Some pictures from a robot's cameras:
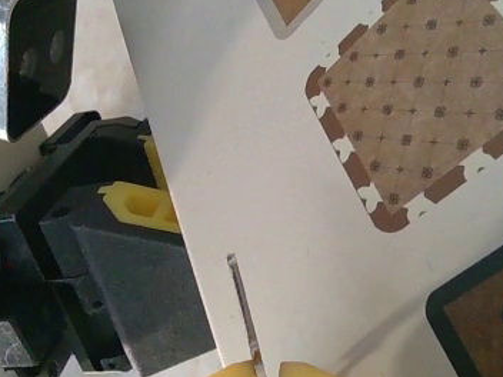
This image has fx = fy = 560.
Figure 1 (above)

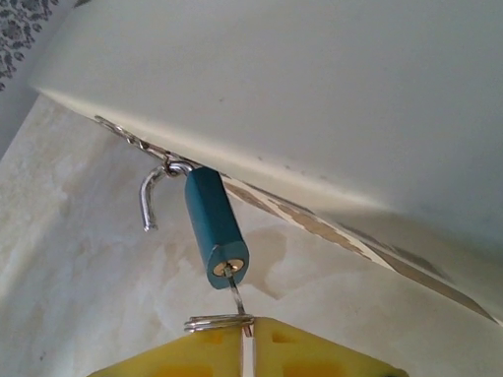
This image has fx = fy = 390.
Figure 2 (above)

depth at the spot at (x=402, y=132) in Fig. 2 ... 1.7 inches
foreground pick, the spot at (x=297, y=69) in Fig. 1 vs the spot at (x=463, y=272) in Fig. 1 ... the spot at (x=463, y=272) in Fig. 1
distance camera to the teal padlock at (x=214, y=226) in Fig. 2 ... 3.6 inches
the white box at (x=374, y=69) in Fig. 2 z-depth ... 1.9 inches
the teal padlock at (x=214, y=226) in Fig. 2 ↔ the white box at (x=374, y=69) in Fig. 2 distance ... 2.1 inches
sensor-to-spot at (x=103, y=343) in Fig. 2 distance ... 7.7 inches
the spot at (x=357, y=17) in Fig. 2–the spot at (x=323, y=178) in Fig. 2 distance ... 1.0 inches
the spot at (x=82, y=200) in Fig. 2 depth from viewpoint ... 11.5 inches
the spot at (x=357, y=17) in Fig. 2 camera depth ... 2.1 inches
